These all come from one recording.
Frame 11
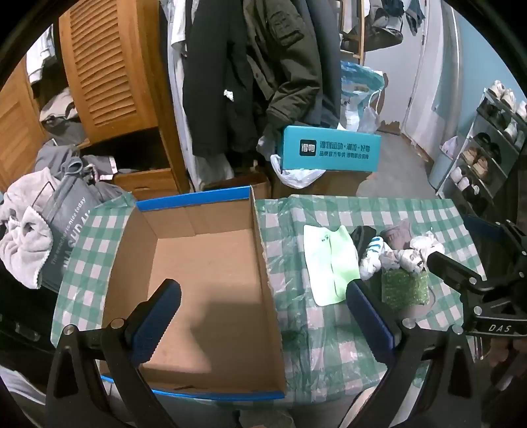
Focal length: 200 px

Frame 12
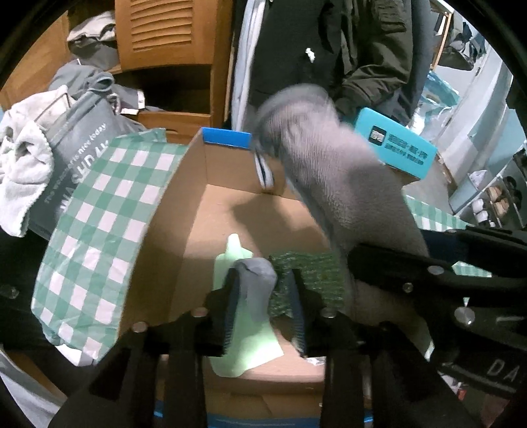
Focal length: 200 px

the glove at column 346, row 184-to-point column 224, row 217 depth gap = 0.211m.
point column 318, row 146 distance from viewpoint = 0.091m.
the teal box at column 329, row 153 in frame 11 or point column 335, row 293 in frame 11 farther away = The teal box at column 329, row 153 in frame 11.
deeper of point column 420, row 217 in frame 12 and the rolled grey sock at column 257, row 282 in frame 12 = Point column 420, row 217 in frame 12.
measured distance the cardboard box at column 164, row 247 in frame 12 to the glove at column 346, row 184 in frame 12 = 0.182m.
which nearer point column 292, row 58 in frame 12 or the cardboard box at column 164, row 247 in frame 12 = The cardboard box at column 164, row 247 in frame 12.
